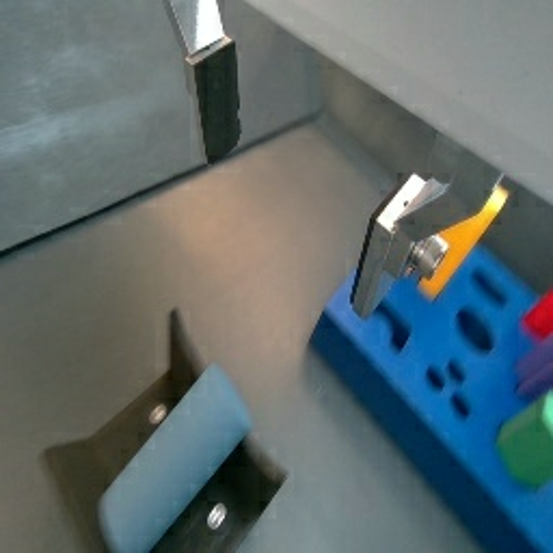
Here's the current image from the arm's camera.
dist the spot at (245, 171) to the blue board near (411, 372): 29.1 centimetres.
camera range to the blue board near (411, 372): 30.6 centimetres.
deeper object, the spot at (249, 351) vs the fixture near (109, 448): The spot at (249, 351).
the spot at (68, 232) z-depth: 35.0 centimetres.
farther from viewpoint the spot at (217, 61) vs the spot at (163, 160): The spot at (163, 160).
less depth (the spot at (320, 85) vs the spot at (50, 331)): The spot at (50, 331).
